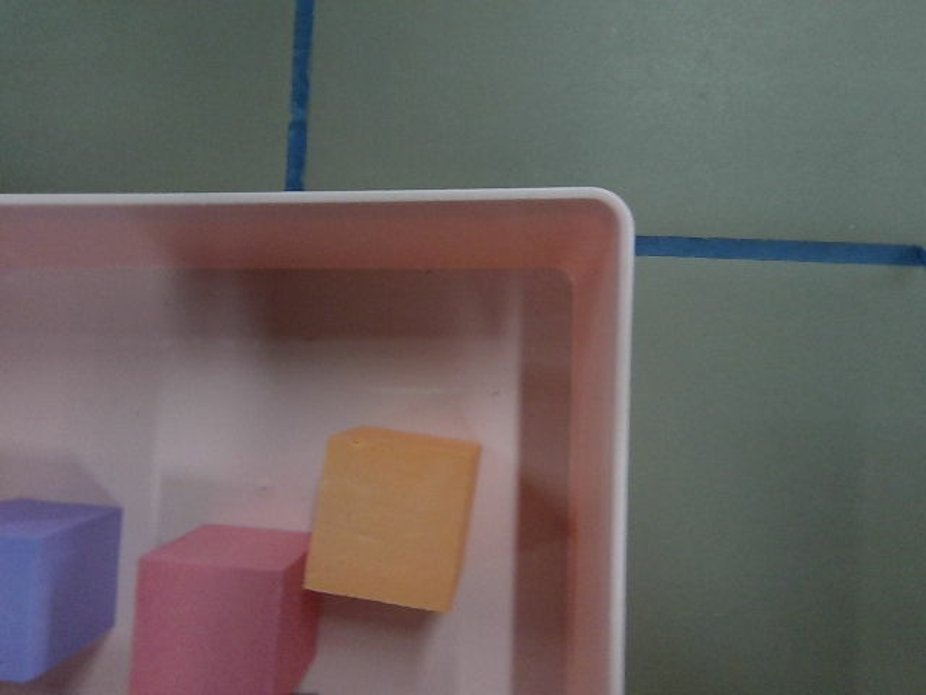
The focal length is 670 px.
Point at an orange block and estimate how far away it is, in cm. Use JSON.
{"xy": [394, 503], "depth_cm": 27.3}
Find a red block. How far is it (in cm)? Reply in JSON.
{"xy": [226, 616], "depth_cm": 27.6}
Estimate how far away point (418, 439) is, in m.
0.310
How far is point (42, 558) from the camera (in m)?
0.287
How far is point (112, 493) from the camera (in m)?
0.344
